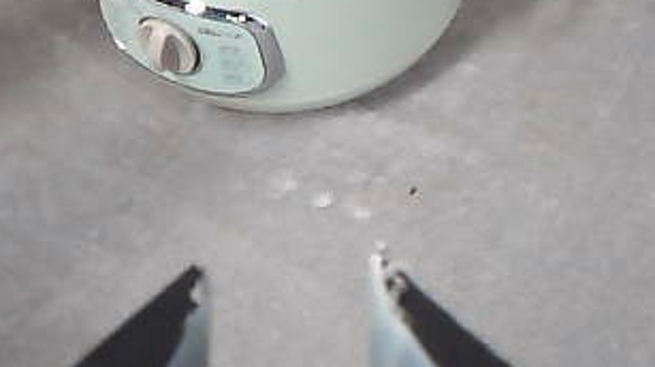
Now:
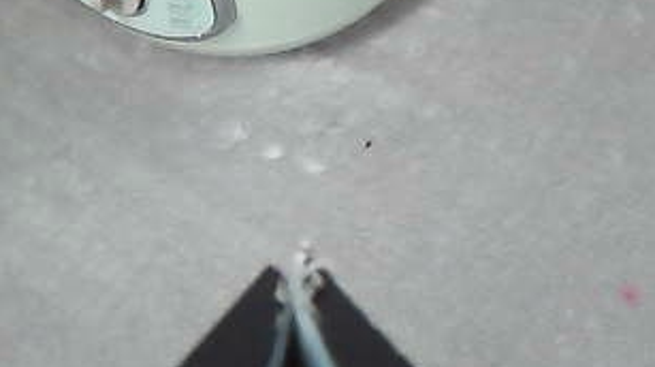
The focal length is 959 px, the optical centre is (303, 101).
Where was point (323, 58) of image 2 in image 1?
[367, 112]
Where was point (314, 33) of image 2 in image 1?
[358, 87]
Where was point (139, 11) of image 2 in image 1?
[195, 70]
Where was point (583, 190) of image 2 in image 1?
[623, 229]
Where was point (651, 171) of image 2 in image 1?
out of view
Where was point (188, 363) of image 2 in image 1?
on the gripper
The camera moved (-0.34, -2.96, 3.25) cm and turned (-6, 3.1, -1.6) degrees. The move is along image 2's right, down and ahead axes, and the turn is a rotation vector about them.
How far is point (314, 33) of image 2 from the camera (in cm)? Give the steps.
Match in image 1: (358, 87)
Lens distortion: small
Corrected for the turn = (358, 87) rotated by (6, -3.1, 1.6) degrees = (308, -13)
Shift in y = -13 - 33 = -46 px
Pixels from centre = -13 - 101 = -114 px
Depth = (focal length × move down - pixels from centre × move ahead) / shift = (959 × (-2.96) - (-114) × 3.25) / (-46) = (-2838.64 - (-370.5)) / (-46) = -2468.14 / (-46) = 53.7 cm
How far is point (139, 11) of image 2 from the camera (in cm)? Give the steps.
Match in image 1: (195, 70)
Lens distortion: small
Corrected for the turn = (195, 70) rotated by (6, -3.1, 1.6) degrees = (143, -36)
Shift in y = -36 - 11 = -47 px
Pixels from centre = -36 - 101 = -137 px
Depth = (focal length × move down - pixels from centre × move ahead) / shift = (959 × (-2.96) - (-137) × 3.25) / (-47) = (-2838.64 - (-445.25)) / (-47) = -2393.39 / (-47) = 50.9 cm
